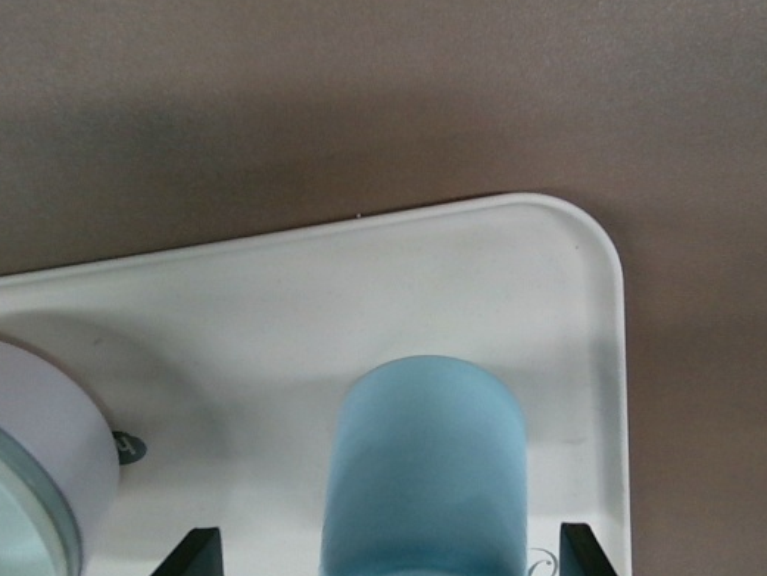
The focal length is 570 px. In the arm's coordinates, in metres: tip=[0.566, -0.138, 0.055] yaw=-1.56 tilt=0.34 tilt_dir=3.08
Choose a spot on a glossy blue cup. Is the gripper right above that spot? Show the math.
Glossy blue cup: at (423, 553)
Spot straight below the gripper: (394, 536)
Gap right in the picture ≈ 0.009 m
Gap up in the picture ≈ 0.019 m, after correcting for the viewing angle (in raw pixels, the point is below the landing spot)
Picture right, in the arm's axes = (cos(yaw), sin(yaw)) = (cos(-1.56), sin(-1.56)) = (0.011, -1.000)
Picture up, in the arm's axes = (-sin(yaw), cos(yaw)) = (1.000, 0.011)
Move = gap right × picture right + gap up × picture up = 0.009 × (0.011, -1.000) + 0.019 × (1.000, 0.011) = (0.019, -0.009) m
Target = tip + move = (0.566, -0.138) + (0.019, -0.009) = (0.585, -0.147) m
Distance to move = √(0.019² + (-0.009)²) = 0.021 m
Lined up (within 0.02 m)? 0.021 ≥ 0.02, so no
